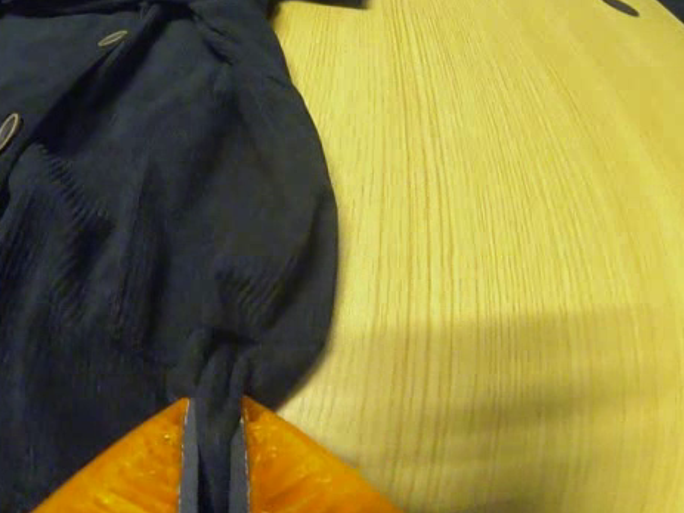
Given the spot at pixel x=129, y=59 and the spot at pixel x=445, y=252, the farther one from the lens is the spot at pixel x=129, y=59.
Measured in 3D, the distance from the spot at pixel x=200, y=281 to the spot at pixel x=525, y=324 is 11.8 centimeters.
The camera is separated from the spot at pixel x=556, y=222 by 20.7 centimeters.
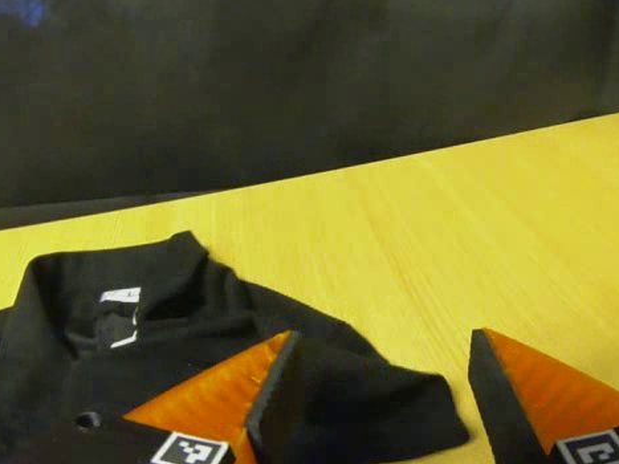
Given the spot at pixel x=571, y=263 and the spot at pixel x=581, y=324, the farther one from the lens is the spot at pixel x=571, y=263.
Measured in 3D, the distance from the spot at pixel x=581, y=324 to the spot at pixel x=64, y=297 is 39.8 centimeters.
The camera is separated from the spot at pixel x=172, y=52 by 37.7 centimeters.
